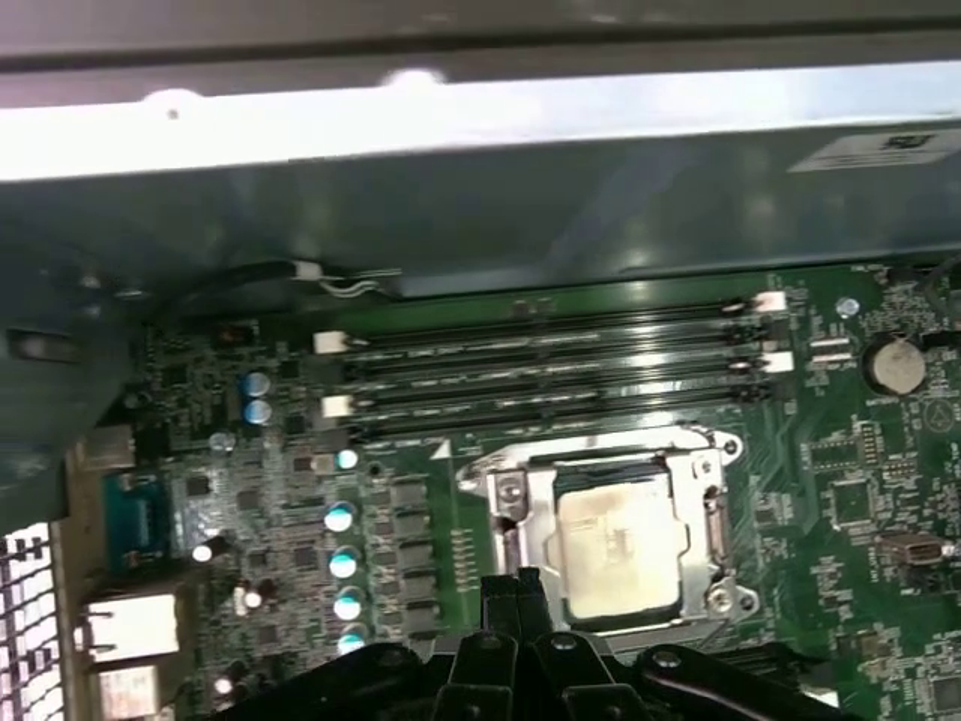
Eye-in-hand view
<question>Find the true width of the coin battery. (Unit: cm) Write numbers in words.</question>
<answer>two centimetres</answer>
<question>the depth at the motherboard, in cm? Write numbers in words.</question>
<answer>twenty-two centimetres</answer>
